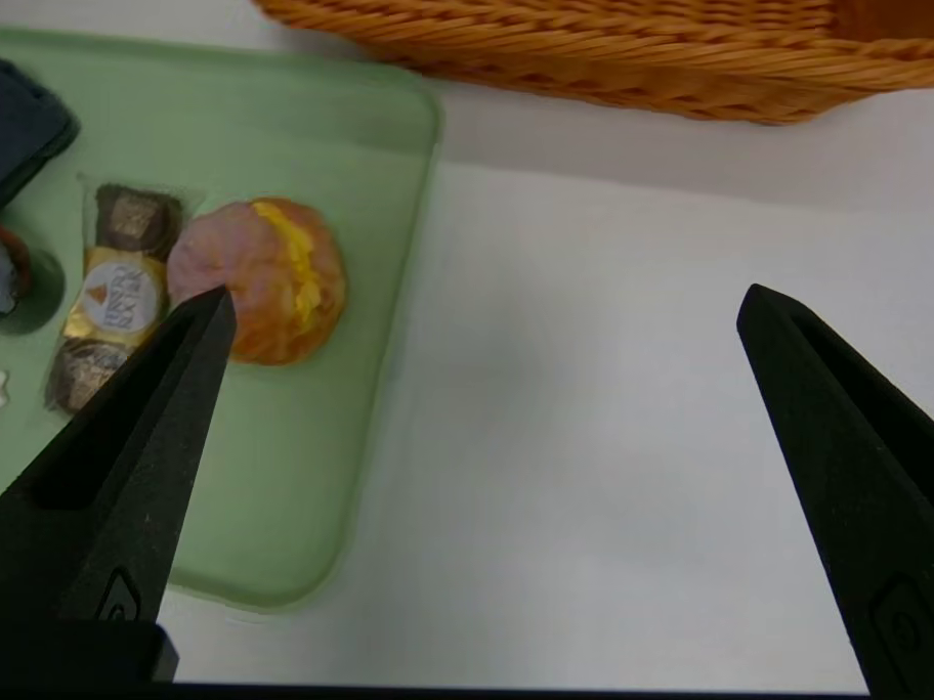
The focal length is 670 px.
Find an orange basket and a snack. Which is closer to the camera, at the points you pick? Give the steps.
Orange basket: at (711, 41), depth: about 23.9 cm
Snack: at (255, 248), depth: about 27.2 cm
Depths: 23.9 < 27.2
Closer: orange basket
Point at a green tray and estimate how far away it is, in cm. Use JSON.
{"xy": [242, 125], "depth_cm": 35.5}
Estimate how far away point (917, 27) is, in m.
0.263
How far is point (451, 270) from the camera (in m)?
0.322
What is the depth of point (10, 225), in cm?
35.7
